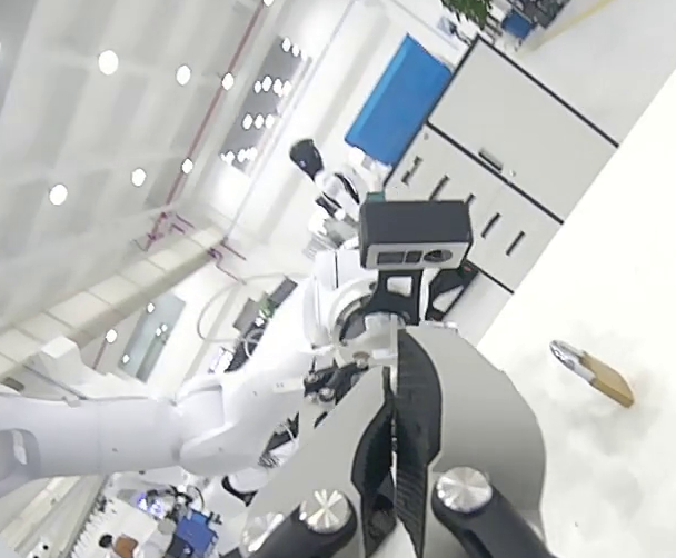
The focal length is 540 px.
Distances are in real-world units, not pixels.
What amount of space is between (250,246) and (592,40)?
407.0 cm

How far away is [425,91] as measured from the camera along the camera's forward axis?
8.670 ft

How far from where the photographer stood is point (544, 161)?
2307 millimetres

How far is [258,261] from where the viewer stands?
662.2 cm

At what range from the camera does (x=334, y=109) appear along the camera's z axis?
6714 millimetres

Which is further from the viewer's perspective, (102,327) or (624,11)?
(102,327)

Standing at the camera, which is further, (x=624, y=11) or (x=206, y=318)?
(x=206, y=318)

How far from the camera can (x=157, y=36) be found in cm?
549.9

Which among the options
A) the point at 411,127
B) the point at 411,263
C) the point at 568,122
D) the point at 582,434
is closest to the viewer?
the point at 411,263

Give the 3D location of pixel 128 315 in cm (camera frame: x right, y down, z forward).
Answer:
(-241.7, 40.9, 635.3)

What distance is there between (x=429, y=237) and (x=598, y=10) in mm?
5778

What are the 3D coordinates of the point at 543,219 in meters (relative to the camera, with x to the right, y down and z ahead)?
(0.931, -0.270, 2.387)

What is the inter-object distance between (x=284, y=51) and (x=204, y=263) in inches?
105.09

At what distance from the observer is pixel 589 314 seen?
18.69 inches

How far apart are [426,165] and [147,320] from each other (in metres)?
4.883

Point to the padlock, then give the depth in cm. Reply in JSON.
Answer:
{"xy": [595, 376], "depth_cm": 34.9}

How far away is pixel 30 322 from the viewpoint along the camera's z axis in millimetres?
5637

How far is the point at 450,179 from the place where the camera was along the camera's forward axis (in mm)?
2452
